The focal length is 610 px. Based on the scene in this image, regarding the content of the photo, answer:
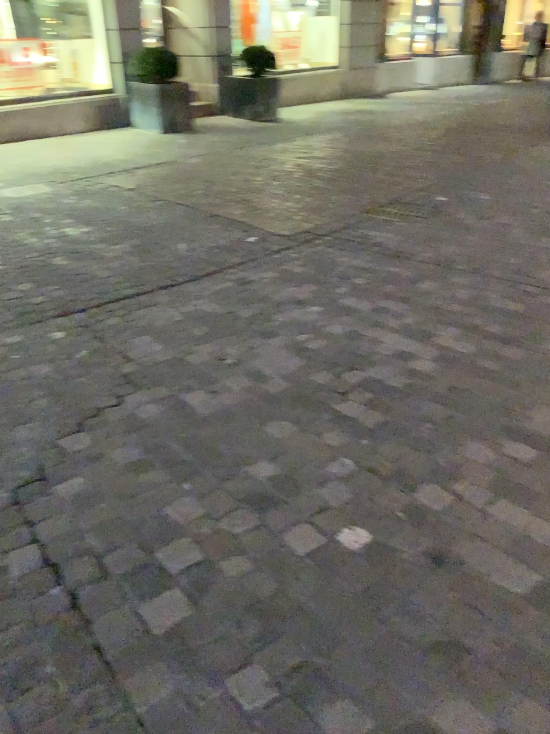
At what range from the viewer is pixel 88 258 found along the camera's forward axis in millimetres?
3906

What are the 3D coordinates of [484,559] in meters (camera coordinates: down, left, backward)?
(0.54, -0.56, -1.63)

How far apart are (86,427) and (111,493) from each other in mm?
412

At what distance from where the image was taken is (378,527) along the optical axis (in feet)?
5.70

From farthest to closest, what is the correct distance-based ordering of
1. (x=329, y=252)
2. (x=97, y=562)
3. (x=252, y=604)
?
(x=329, y=252), (x=97, y=562), (x=252, y=604)

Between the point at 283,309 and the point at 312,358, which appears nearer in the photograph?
the point at 312,358

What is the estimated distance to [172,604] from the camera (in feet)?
4.95

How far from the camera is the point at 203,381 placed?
2.53m

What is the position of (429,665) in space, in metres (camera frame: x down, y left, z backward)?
(0.68, -0.35, -1.35)

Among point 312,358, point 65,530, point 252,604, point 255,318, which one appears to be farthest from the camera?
point 255,318

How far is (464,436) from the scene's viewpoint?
7.00ft

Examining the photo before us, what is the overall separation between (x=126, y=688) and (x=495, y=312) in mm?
2481

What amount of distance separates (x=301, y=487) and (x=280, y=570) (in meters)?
0.35

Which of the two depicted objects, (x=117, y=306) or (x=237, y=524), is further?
(x=117, y=306)

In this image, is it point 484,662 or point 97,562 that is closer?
point 484,662

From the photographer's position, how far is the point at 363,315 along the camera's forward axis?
10.1 ft

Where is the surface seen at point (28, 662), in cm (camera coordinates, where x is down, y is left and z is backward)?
(69, 56, -139)

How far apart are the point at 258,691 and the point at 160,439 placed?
3.36 feet

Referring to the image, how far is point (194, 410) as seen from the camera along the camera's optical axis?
2332mm

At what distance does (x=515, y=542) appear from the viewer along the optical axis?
1.68 meters

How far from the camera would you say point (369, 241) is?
13.9 ft

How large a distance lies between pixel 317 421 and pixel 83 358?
3.77ft

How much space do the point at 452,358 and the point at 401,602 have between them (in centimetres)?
137
